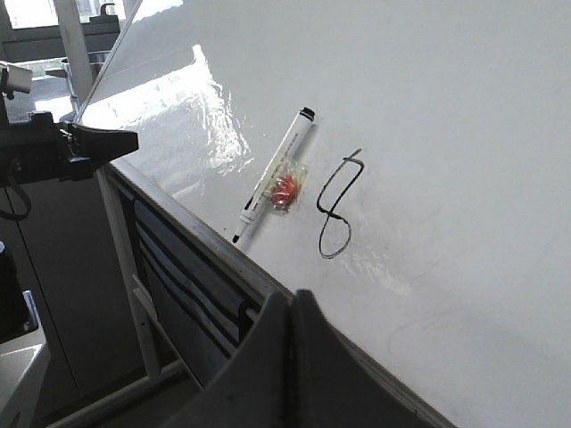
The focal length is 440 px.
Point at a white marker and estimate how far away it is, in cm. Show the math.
Pixel: (302, 122)
Opposite edges: (234, 241), (310, 109)
Size in the image = √((310 − 234)² + (241 − 109)²) = 152 px
Physical size ≈ 14.6 cm
Distance = focal length × physical size ÷ size in the image = 440 × 14.6 ÷ 152 = 42.3 cm
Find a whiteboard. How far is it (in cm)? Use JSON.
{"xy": [449, 283], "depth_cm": 27.5}
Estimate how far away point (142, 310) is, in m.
1.214
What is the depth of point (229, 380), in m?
0.073
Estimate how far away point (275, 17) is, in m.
0.506
